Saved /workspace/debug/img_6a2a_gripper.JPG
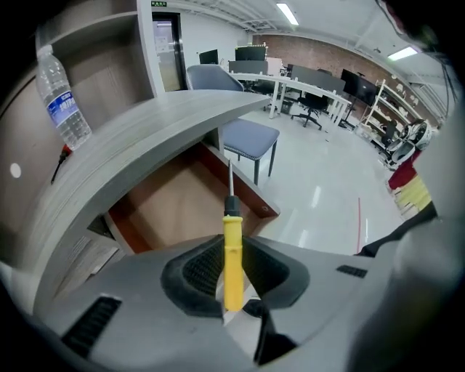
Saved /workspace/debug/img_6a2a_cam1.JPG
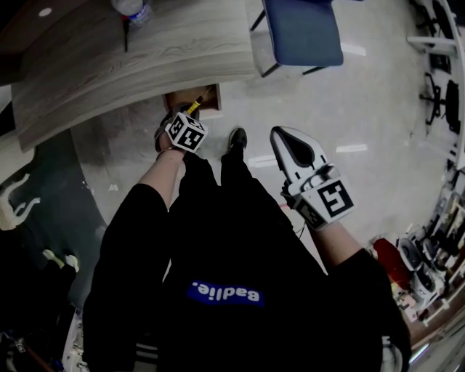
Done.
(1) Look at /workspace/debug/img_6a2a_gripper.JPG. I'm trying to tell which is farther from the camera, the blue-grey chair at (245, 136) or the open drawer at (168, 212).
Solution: the blue-grey chair
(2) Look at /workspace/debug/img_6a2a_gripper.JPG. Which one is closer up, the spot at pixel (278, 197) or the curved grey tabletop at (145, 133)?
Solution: the curved grey tabletop at (145, 133)
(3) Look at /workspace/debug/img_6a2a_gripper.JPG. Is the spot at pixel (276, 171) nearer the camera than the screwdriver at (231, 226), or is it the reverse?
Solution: the screwdriver at (231, 226)
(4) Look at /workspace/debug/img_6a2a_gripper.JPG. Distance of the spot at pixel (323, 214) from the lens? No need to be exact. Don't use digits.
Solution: seventy-seven centimetres
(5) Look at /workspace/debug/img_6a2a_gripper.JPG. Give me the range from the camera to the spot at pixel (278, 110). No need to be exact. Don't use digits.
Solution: two hundred nine centimetres
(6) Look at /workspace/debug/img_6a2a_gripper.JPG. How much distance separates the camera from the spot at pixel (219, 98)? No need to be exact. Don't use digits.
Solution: fourteen centimetres
